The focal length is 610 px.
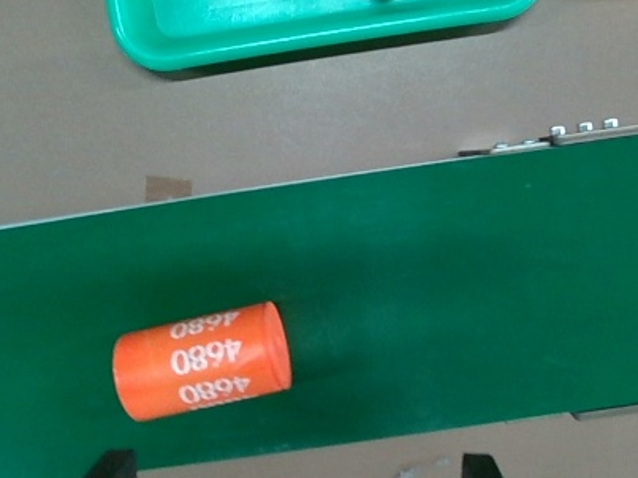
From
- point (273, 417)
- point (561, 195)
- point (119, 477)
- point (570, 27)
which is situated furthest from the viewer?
point (570, 27)

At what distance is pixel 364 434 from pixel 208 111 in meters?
0.22

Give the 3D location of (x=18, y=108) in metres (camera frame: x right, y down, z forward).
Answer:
(-0.188, -0.082, 0.391)

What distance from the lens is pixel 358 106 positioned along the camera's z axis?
38.4 cm

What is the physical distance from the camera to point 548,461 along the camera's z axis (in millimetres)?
416

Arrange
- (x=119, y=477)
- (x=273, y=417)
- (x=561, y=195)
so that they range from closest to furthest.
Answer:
1. (x=119, y=477)
2. (x=561, y=195)
3. (x=273, y=417)

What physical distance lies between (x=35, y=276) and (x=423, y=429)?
0.749ft

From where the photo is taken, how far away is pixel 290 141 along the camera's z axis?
389 millimetres

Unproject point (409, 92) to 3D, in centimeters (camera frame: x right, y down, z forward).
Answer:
(5.7, -9.1, 38.2)

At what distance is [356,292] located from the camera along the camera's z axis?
1.081 feet

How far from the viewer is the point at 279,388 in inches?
11.44

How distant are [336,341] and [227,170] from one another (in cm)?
13.4

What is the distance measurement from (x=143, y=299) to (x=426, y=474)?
23.1 centimetres

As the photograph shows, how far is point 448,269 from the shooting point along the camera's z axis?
1.070ft

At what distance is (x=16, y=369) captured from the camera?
0.34 meters

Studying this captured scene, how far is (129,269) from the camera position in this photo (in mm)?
332

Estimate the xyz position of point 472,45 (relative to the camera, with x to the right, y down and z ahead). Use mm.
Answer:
(95, -120, 376)

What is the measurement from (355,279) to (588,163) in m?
0.14

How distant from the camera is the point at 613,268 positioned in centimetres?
32.5

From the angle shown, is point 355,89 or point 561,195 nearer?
point 561,195

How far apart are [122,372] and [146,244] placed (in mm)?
70

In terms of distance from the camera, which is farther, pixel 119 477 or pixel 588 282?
pixel 588 282

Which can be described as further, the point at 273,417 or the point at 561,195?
the point at 273,417
